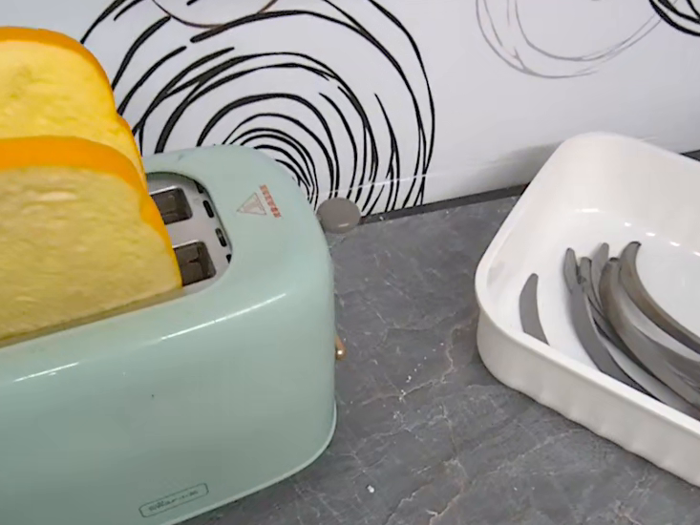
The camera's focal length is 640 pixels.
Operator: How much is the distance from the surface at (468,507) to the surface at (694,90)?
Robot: Somewhere around 48.2 centimeters.
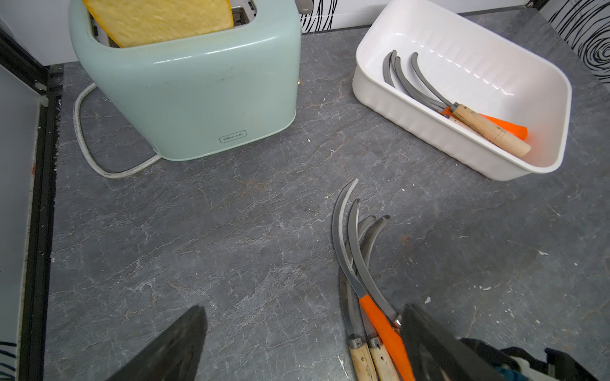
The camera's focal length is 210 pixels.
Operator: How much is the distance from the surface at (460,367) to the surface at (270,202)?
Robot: Somewhere around 28.3 centimeters.
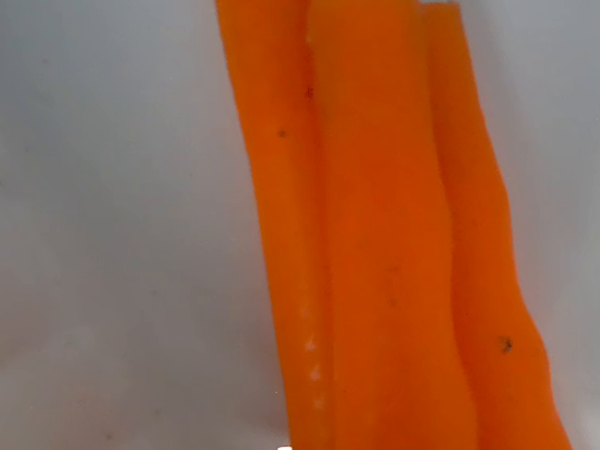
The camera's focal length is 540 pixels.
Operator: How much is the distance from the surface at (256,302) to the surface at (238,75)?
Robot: Somewhere around 3.8 centimeters.
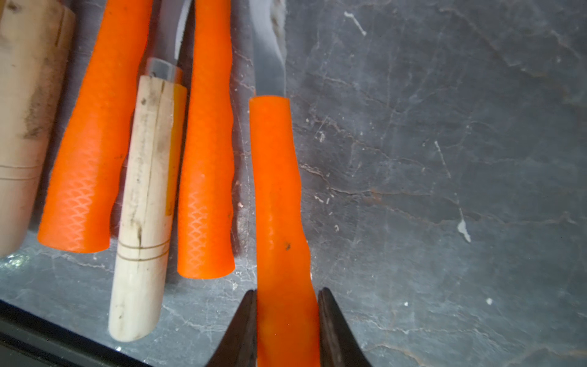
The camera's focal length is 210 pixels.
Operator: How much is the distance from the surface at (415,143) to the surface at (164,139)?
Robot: Somewhere around 13.8 centimeters.
